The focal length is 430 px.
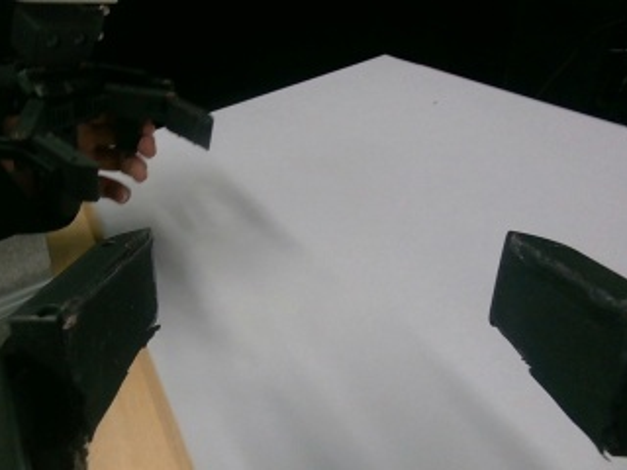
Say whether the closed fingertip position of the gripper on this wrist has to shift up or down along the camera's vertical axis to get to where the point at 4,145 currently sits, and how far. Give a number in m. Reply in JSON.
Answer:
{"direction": "up", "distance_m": 0.056}

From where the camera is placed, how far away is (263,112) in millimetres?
576

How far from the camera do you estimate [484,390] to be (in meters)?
0.247

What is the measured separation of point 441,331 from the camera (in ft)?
0.921

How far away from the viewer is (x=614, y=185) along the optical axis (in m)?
0.385

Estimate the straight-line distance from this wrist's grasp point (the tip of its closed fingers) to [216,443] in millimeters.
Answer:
172

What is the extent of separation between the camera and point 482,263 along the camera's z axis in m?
0.325

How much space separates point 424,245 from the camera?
345 mm

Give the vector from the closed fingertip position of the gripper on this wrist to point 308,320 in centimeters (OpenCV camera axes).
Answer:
(-0.4, 5.3, 18.3)

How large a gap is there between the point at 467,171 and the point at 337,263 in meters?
0.175

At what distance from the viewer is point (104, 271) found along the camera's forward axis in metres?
0.071

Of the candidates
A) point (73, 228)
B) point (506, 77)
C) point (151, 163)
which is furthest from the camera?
point (506, 77)

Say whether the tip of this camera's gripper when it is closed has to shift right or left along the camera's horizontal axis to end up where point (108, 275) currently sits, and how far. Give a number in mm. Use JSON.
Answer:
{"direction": "left", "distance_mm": 35}

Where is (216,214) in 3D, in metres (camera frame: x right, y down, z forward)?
(-0.093, -0.020, 0.403)

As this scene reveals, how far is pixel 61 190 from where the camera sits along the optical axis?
0.704 feet

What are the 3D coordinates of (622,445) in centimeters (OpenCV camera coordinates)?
(4.8, 3.3, 7.0)

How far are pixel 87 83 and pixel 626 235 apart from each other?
0.404 metres

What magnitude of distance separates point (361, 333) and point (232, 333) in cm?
8.8

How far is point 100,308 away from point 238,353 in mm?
222

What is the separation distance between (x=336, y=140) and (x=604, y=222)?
0.269 meters

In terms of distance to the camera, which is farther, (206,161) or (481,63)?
(481,63)

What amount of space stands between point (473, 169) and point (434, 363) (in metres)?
0.228

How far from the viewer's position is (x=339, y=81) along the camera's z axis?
64.2cm

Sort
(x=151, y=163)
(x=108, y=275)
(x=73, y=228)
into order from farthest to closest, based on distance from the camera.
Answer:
(x=151, y=163) → (x=73, y=228) → (x=108, y=275)

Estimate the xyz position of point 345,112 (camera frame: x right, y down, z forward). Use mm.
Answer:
(41, -157, 551)

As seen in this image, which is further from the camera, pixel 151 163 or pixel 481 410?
pixel 151 163

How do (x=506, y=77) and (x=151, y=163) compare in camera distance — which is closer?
(x=151, y=163)
